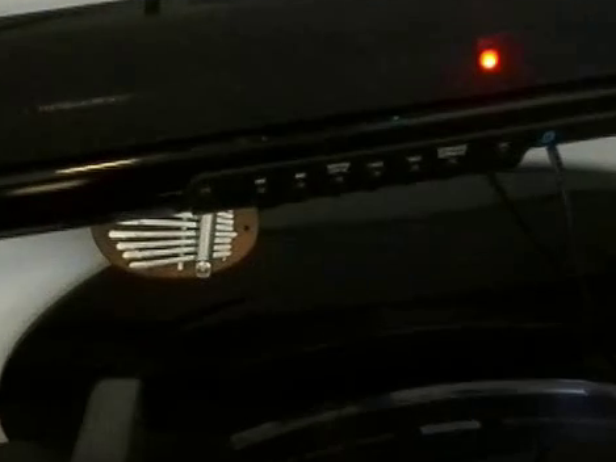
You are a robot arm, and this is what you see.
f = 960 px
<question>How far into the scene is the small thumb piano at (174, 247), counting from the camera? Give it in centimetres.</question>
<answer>39.0 cm</answer>
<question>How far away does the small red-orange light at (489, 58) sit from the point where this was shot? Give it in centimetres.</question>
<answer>32.6 cm</answer>
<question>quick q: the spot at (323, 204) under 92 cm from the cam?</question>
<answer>Yes</answer>
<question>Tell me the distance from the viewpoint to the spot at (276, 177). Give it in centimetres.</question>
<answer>31.7 cm</answer>
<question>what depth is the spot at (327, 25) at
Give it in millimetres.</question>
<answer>325 mm</answer>
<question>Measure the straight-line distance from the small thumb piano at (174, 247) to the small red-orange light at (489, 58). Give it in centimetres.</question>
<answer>14.5 cm</answer>
